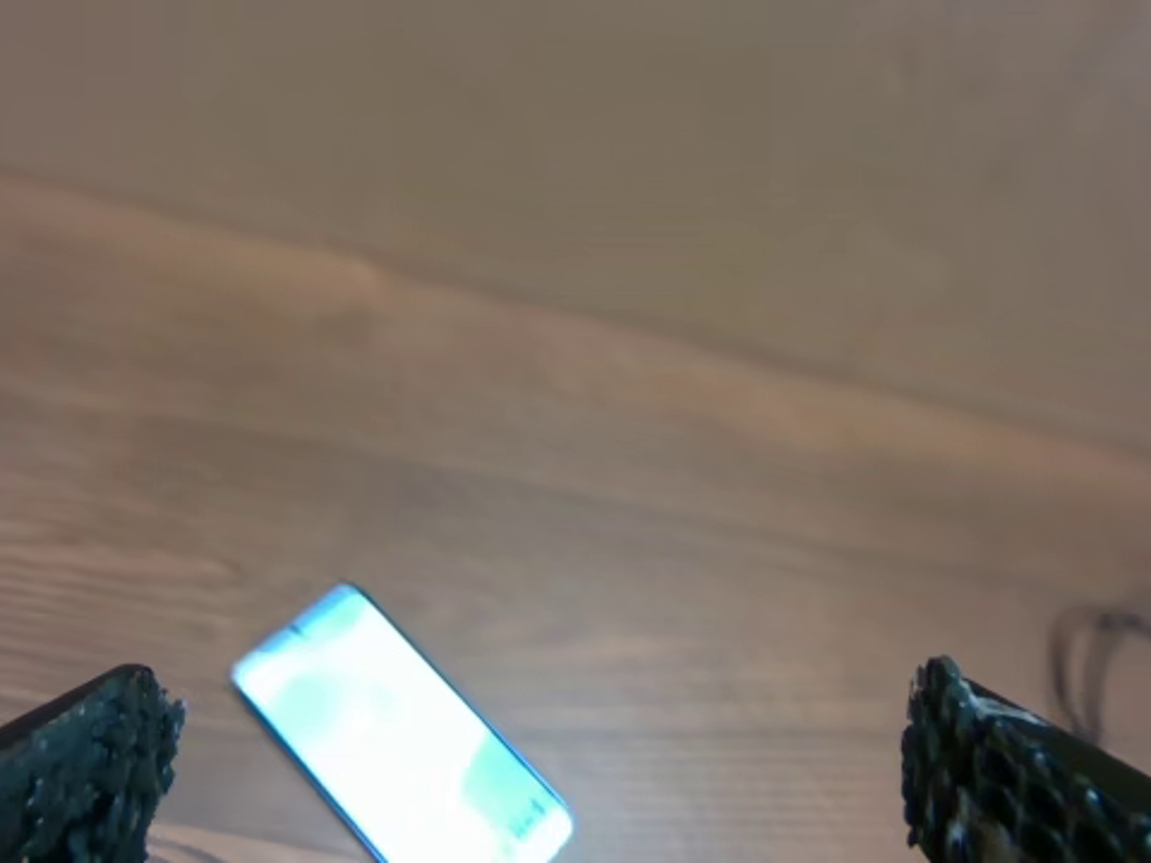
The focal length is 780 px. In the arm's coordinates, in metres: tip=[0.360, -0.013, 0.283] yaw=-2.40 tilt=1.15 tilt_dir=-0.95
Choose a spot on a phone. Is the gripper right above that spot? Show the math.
Phone: at (432, 787)
Spot straight below the gripper: below the image
Offset right in the image ≈ 0.028 m
Offset up in the image ≈ 0.061 m
Image right, in the arm's axes = (cos(yaw), sin(yaw)) = (cos(-2.40), sin(-2.40)) = (-0.737, -0.675)
Image up, in the arm's axes = (-sin(yaw), cos(yaw)) = (0.675, -0.737)
Move = offset right · image right + offset up · image up = 0.028 · (-0.737, -0.675) + 0.061 · (0.675, -0.737) = (0.021, -0.064) m
New position = tip + move = (0.360, -0.013) + (0.021, -0.064) = (0.381, -0.077) m
Length of the move = √(0.021² + (-0.064)²) = 0.067 m
Lined up (within 0.02 m)? 0.067 ≥ 0.02, so no
